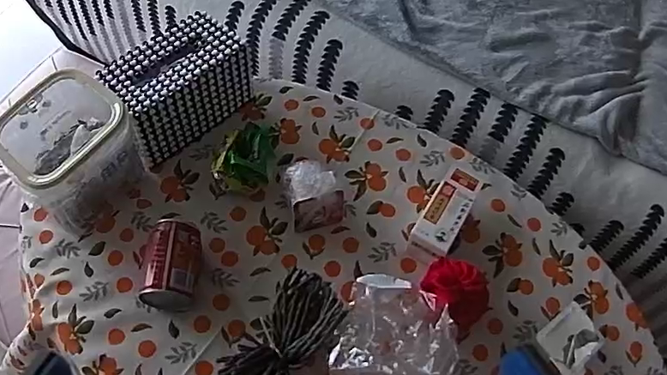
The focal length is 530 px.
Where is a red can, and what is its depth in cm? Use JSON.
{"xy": [175, 240], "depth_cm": 57.5}
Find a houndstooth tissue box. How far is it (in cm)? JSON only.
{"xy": [184, 81], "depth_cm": 63.6}
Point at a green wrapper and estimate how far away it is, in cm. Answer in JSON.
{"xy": [241, 166], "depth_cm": 61.3}
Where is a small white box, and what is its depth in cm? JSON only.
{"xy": [436, 228], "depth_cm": 59.2}
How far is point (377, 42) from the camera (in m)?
0.781
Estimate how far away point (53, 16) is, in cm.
116.8
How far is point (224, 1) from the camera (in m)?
0.860
